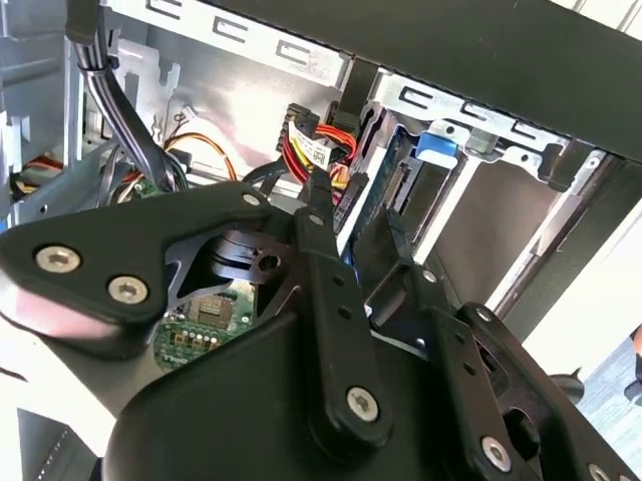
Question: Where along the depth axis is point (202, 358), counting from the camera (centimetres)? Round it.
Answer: 7 cm from the camera.

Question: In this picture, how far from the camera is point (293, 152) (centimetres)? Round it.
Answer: It's 18 cm away.

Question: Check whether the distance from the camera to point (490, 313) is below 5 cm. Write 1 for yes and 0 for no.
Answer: 0

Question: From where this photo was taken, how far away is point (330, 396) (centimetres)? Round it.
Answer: Approximately 6 cm.

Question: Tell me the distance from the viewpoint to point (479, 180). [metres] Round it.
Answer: Approximately 0.28 m.

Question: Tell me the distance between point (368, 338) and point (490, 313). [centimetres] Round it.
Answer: Roughly 6 cm.

